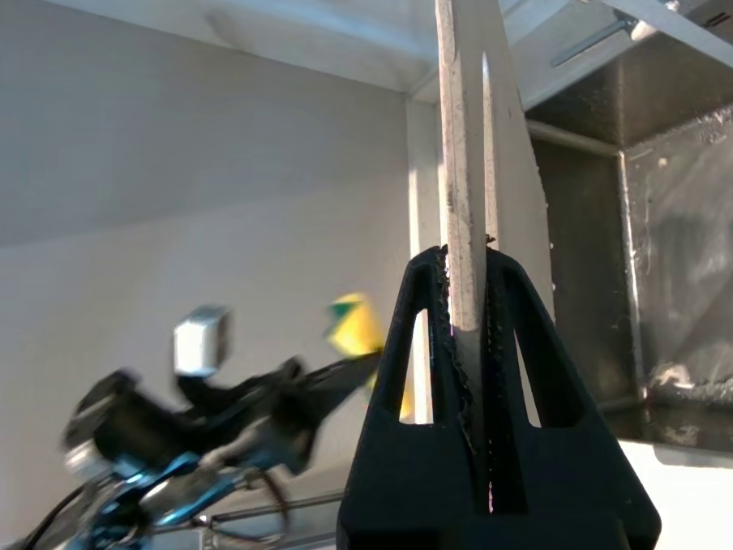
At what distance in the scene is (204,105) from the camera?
0.681m

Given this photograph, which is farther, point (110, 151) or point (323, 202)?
point (323, 202)

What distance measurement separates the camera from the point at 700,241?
25.18 inches

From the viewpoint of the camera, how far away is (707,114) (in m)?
0.633

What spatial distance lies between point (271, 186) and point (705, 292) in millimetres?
576

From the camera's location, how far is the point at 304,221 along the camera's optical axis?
0.727m

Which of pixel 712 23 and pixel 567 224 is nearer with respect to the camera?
pixel 712 23

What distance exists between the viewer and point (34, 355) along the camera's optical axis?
57.0 centimetres

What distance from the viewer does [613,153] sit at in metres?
0.739

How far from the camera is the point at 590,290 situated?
2.308 ft

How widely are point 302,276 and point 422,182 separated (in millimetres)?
242

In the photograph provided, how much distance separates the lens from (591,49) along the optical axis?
1.822ft

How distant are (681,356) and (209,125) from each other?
2.216 ft

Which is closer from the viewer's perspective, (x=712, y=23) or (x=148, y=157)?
(x=712, y=23)

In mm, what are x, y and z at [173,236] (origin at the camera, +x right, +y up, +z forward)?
(-228, 45, 648)

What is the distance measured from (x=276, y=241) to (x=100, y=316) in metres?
0.221

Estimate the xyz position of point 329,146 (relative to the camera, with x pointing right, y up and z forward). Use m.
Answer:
(-0.051, 0.181, 0.754)

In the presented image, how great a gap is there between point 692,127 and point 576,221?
188 millimetres

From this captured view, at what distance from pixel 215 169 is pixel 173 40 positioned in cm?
16.4

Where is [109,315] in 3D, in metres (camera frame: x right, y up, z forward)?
(-0.284, -0.046, 0.606)

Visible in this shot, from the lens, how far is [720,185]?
2.031ft
